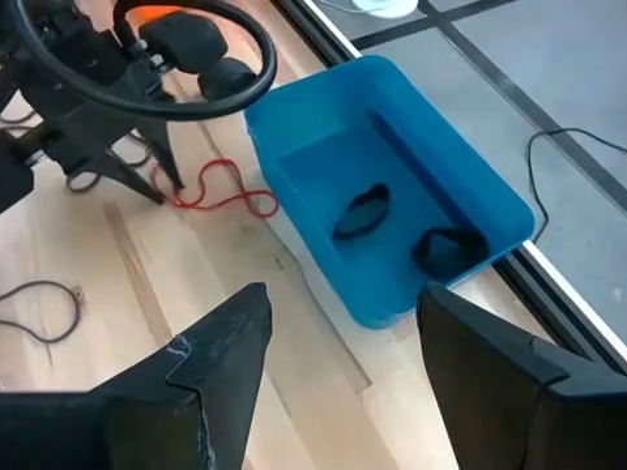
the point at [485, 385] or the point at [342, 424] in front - the point at [485, 385]
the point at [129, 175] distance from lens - 307 mm
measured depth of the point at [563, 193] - 1395 mm
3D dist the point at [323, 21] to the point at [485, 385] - 428 mm
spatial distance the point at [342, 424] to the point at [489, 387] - 213 mm
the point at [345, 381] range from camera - 278 mm
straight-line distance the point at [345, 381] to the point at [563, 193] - 1394 mm
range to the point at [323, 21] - 427 mm
